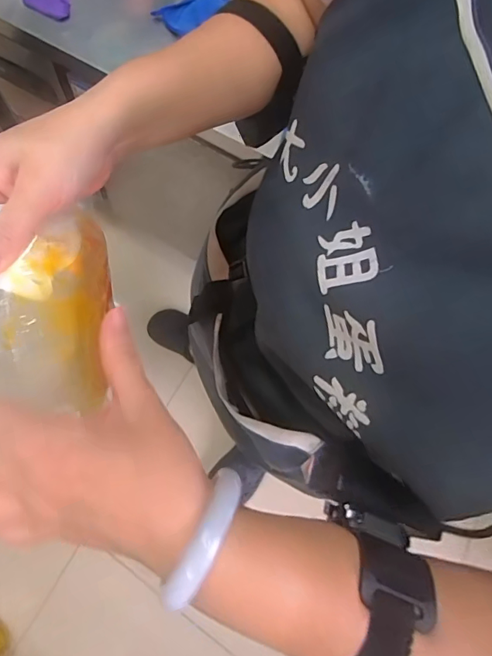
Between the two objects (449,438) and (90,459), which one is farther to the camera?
(449,438)

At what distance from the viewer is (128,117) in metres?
0.243

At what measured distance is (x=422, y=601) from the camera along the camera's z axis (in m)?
0.261

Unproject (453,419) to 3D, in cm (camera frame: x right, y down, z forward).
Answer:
(8.9, 3.4, 23.3)

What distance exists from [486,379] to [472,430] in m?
0.025

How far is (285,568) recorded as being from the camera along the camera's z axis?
24.6 centimetres

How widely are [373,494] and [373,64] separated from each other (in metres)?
0.232

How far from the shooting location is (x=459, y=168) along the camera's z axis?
0.195 metres

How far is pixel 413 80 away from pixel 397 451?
0.183m

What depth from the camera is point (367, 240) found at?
0.245 meters

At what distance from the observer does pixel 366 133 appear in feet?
0.742

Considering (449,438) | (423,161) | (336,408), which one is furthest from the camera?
(336,408)

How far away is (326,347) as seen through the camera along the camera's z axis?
0.273 metres

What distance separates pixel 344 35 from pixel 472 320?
0.533 feet

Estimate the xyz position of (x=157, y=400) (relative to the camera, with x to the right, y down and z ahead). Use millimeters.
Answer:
(-49, 33, 245)

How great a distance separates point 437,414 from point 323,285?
0.079m

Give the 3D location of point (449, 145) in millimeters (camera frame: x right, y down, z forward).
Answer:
(85, -82, 196)

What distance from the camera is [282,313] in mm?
301

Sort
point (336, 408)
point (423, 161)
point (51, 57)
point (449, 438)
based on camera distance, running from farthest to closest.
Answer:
point (51, 57), point (336, 408), point (449, 438), point (423, 161)

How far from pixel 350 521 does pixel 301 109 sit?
0.242 m

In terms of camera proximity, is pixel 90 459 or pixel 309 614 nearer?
pixel 90 459

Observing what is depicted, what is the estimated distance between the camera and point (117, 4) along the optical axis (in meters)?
0.886

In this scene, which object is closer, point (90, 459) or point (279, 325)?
point (90, 459)
